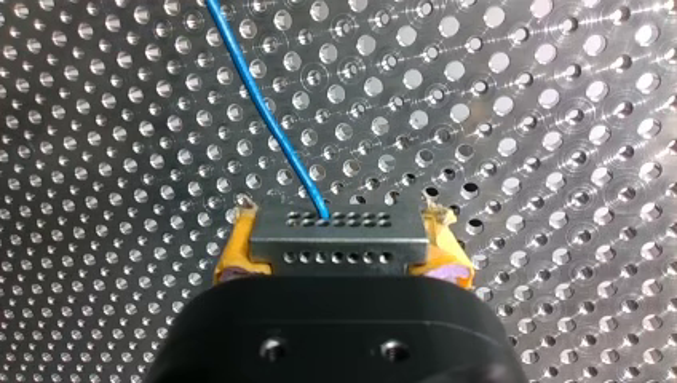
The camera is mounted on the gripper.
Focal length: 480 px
the connector at (336, 236) to the spot at pixel (422, 260) dist (centimeters) = 2.1
the spot at pixel (577, 53) distance from lens (centimeters) = 21.2
dist the spot at pixel (195, 268) to the spot at pixel (484, 350) (centimeters) = 26.3
the connector at (336, 236) z-depth (centimeters) = 11.3
distance from the spot at pixel (425, 184) to the spot at pixel (577, 53) (centimeters) = 9.0
range the spot at pixel (377, 319) to the spot at pixel (433, 74) (centimeters) = 17.7
the spot at pixel (484, 350) camera depth (centimeters) = 7.4
the spot at pixel (195, 268) depth from viewpoint (centimeters) = 31.0
